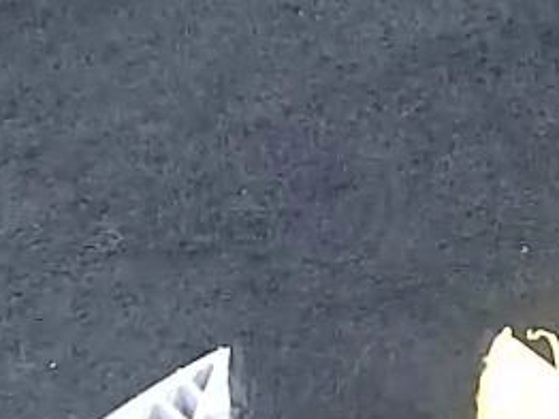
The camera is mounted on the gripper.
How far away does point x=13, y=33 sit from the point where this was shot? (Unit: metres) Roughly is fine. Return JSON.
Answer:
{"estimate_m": 0.18}
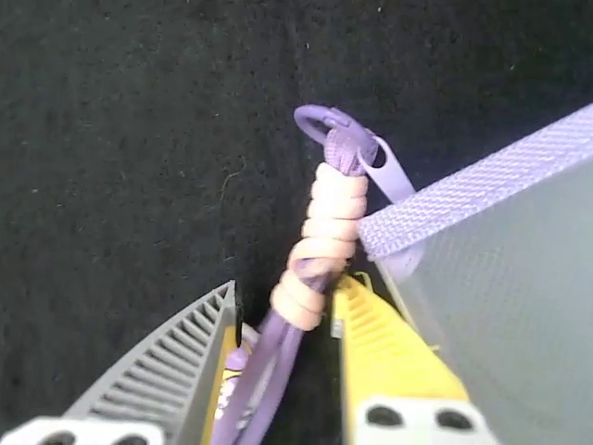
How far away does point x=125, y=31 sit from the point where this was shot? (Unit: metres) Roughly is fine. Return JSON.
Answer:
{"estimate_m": 0.14}
